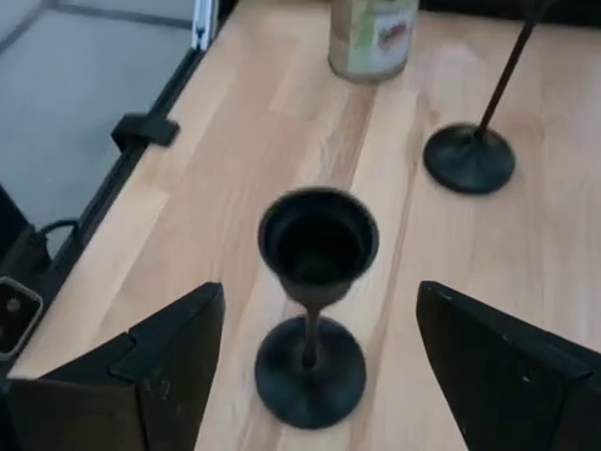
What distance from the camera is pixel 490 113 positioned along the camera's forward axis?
0.948 ft

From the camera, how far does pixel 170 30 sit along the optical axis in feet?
5.921

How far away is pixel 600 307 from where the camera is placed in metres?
0.270

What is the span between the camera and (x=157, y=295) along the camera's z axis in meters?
0.282

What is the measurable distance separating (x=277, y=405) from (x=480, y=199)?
8.29 inches

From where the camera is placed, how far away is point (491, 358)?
0.076 metres

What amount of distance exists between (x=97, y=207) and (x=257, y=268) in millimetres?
147

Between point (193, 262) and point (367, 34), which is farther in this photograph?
point (367, 34)

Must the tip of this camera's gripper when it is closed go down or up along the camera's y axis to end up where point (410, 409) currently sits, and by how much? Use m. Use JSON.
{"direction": "down", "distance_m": 0.089}

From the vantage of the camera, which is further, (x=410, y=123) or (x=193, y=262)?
(x=410, y=123)

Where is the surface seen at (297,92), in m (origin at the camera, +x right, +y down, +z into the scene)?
(-0.003, -0.126, 0.386)

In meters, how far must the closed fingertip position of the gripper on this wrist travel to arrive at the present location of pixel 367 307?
0.173

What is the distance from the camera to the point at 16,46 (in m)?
1.795

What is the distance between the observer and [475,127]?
1.120 feet

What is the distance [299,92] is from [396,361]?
25.5 cm

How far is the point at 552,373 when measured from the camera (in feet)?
0.203

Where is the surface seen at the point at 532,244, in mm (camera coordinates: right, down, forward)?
(164, 14, 294)

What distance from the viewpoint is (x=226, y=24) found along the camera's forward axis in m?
0.448

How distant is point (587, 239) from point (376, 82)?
216 mm

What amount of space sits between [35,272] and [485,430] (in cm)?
29.3

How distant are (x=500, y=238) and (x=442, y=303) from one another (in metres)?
0.233

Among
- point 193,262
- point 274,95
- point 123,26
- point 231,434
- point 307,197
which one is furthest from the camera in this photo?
point 123,26

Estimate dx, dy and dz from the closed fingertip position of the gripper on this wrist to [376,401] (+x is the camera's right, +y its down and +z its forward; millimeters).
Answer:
(40, 86, 134)

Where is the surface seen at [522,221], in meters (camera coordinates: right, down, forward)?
(0.162, -0.003, 0.304)

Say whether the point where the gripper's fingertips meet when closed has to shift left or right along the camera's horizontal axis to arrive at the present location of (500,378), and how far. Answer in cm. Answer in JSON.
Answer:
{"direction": "right", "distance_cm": 3.1}

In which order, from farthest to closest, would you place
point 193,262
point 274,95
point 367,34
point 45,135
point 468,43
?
1. point 45,135
2. point 468,43
3. point 274,95
4. point 367,34
5. point 193,262

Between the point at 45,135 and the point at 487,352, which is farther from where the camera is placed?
the point at 45,135
